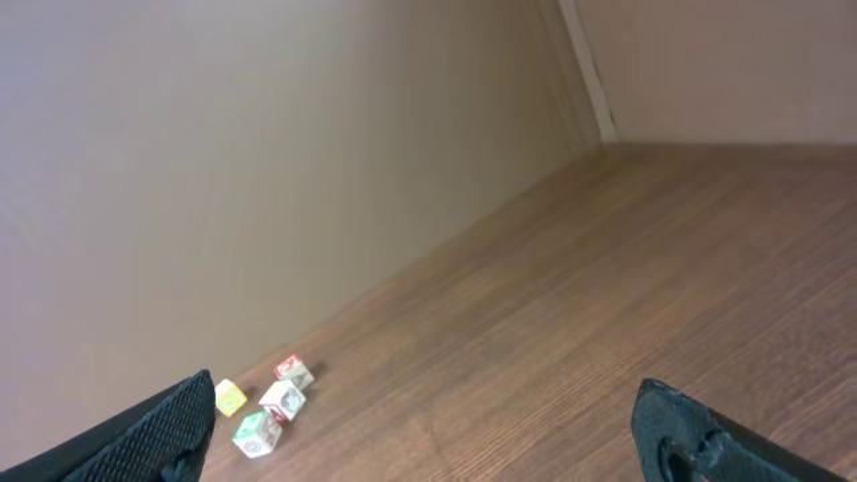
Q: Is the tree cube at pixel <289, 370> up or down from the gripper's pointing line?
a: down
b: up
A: a: down
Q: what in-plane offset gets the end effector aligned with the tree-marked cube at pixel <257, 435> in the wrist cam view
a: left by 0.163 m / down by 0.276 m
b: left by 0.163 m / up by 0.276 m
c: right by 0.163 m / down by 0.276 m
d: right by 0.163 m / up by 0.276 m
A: a: left by 0.163 m / down by 0.276 m
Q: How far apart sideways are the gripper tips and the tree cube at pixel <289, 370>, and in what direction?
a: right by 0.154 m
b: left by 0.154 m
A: b: left by 0.154 m
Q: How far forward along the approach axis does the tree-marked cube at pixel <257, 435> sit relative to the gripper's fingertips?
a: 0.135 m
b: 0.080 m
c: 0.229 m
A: c: 0.229 m
